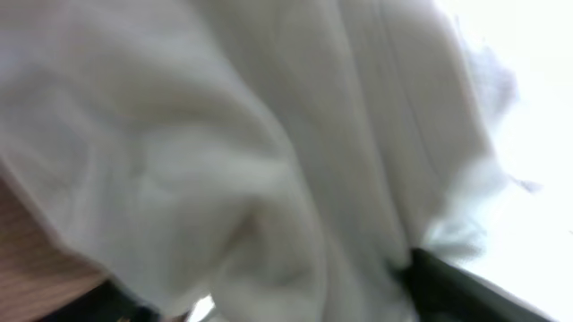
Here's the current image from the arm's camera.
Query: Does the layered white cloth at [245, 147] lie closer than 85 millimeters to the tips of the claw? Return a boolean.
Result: True
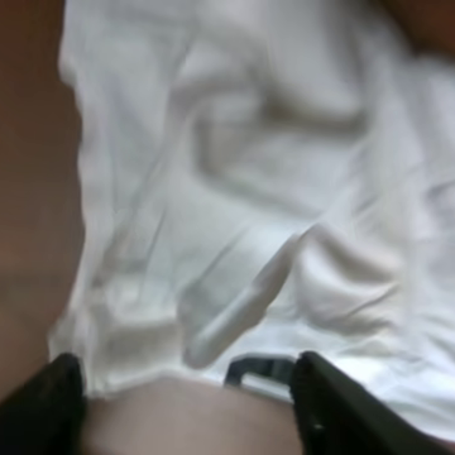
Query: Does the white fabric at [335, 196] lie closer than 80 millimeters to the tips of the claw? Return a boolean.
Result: False
